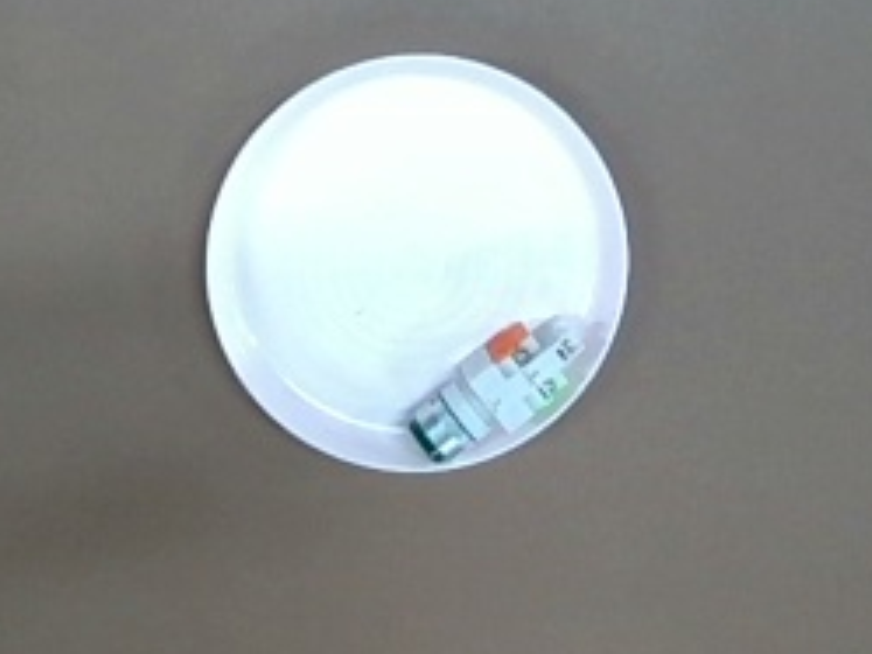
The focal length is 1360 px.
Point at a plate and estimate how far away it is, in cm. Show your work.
Position in the image: (418, 204)
Endpoints: (208, 262), (625, 262)
Size in pixels = 625 - 208 = 417 px
True size ≈ 18.4 cm
Distance = focal length × true size / size in pixels = 1360 × 18.4 / 417 = 60.0 cm
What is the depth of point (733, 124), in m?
0.597
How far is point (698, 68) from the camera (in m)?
0.593
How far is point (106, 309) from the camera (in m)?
0.616
